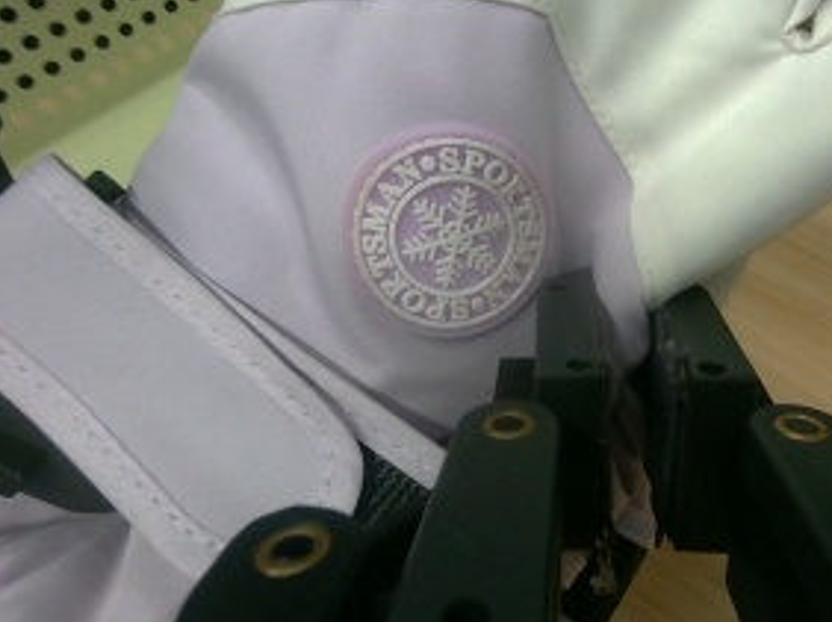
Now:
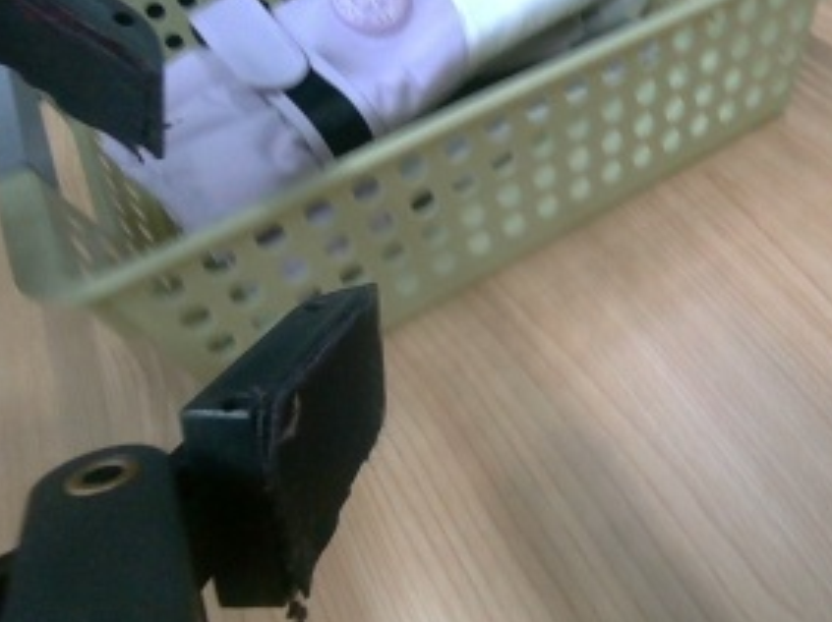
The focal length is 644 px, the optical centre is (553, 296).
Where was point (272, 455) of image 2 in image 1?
on the gripper
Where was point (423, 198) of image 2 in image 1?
hidden
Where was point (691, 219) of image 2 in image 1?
hidden
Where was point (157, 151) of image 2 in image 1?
moved
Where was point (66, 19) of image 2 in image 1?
moved
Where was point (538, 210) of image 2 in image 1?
hidden
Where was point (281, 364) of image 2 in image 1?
on the gripper
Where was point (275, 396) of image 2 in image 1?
on the gripper
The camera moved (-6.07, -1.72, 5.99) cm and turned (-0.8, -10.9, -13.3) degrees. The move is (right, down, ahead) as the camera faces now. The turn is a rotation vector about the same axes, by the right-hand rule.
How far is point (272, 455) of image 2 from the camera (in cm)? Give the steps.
Same point in image 1: it moves with the camera, so can't triangulate
Depth by eye ≈ 6.3 cm
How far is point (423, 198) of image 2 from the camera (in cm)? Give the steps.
Same point in image 1: hidden, so can't triangulate
Depth by eye ≈ 20.7 cm
